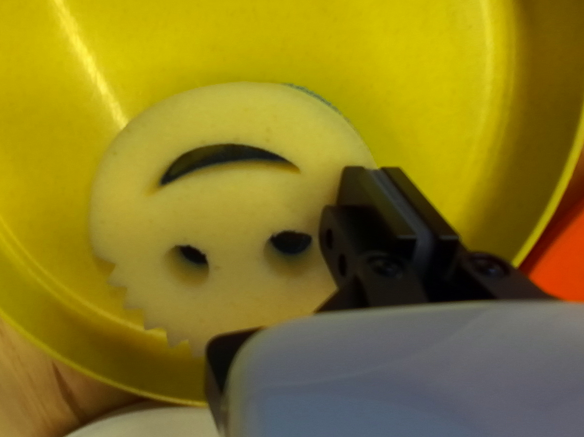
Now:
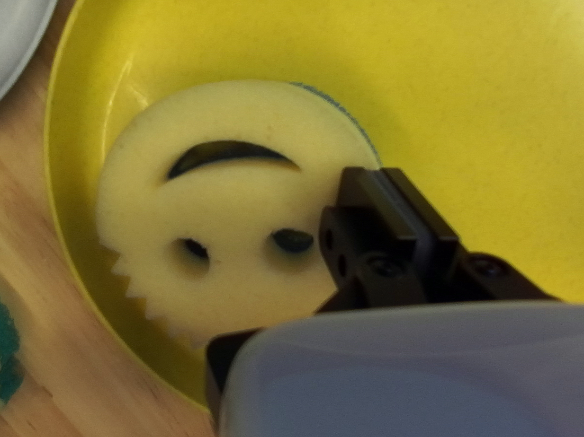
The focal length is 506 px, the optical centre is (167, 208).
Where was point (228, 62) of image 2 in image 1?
out of view
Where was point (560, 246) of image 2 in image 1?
hidden
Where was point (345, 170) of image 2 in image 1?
on the gripper
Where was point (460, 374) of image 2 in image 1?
on the gripper
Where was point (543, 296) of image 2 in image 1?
on the gripper
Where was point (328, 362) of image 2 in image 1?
on the gripper
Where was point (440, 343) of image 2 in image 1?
on the gripper
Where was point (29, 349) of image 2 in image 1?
out of view
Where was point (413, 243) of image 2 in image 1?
on the gripper
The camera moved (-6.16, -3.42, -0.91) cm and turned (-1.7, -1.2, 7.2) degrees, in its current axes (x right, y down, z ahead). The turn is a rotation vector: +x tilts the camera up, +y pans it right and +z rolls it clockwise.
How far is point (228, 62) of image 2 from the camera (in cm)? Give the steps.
Same point in image 1: out of view, so can't triangulate
Estimated depth ~ 20.0 cm
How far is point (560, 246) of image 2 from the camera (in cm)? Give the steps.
Same point in image 1: hidden, so can't triangulate
Estimated depth ~ 19.7 cm
